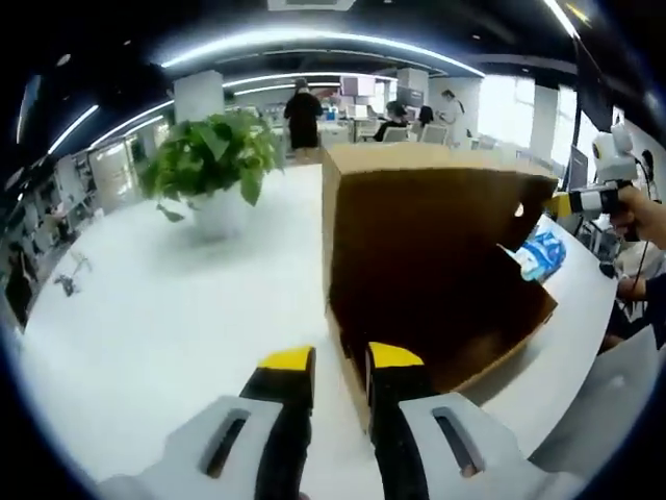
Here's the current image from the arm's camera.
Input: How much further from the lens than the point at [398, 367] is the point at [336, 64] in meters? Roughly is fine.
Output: 4.3
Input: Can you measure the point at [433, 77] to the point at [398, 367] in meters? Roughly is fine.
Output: 7.4
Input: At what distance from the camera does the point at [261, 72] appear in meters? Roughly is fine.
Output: 4.1
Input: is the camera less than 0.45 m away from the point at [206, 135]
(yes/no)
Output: Yes.
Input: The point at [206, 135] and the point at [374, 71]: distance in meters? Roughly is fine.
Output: 6.6
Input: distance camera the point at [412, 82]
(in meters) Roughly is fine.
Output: 4.5
